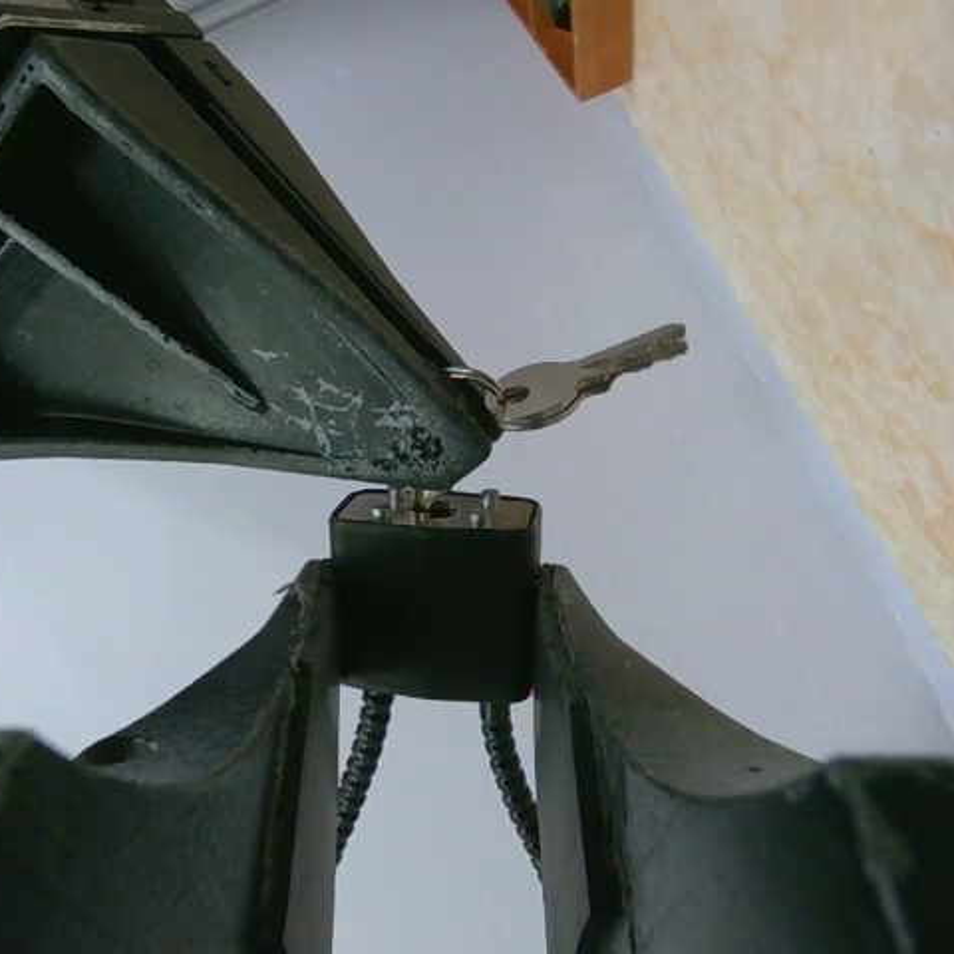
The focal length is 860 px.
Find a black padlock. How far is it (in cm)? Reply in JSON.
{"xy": [434, 555], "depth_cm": 13.2}
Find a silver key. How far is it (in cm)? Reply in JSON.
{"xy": [545, 388], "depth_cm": 13.4}
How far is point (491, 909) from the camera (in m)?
0.647
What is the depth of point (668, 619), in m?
0.683
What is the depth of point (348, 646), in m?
0.105
